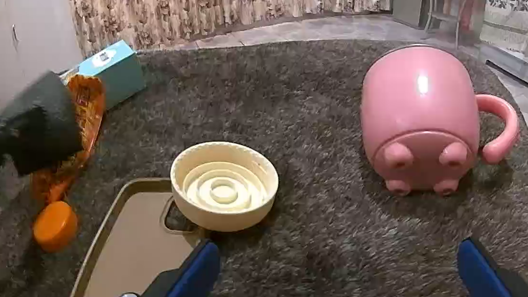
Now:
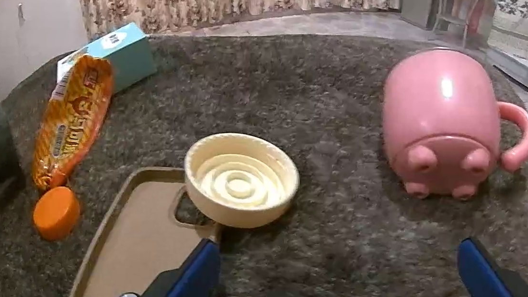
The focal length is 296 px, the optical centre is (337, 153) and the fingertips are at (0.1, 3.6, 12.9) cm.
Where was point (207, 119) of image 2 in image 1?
[194, 130]
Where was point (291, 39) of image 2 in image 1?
[276, 47]
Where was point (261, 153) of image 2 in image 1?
[245, 160]
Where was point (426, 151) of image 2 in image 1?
[401, 148]
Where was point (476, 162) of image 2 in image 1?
[452, 156]
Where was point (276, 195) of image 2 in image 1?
[259, 198]
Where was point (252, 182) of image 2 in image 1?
[236, 187]
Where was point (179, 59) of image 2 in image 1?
[168, 73]
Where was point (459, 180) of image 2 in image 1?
[439, 175]
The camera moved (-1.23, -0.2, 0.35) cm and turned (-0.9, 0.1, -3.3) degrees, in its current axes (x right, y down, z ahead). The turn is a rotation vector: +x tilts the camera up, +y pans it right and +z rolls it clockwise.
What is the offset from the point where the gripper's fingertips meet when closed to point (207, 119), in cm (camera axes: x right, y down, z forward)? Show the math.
Same point in image 1: (194, 130)
Lens distortion: too large to triangulate
Depth ≈ 21.4 cm
Right of the camera ≈ -10.2 cm
Down from the camera ≈ -2.7 cm
Offset = (right, down, depth) - fingertips = (-10.2, -2.7, 21.4) - (0.1, 3.6, 12.9) = (-10.3, -6.3, 8.5) cm
Between the fingers? no
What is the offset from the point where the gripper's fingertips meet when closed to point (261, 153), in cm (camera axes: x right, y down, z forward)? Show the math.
Same point in image 1: (245, 160)
Lens distortion: too large to triangulate
Depth ≈ 16.7 cm
Right of the camera = (x - centre x) × depth / focal length = (261 - 337) × 16.7 / 296 = -4.3 cm
Down from the camera = (y - centre y) × depth / focal length = (153 - 153) × 16.7 / 296 = 0.0 cm
Offset = (right, down, depth) - fingertips = (-4.3, 0.0, 16.7) - (0.1, 3.6, 12.9) = (-4.4, -3.6, 3.8) cm
Between the fingers? no
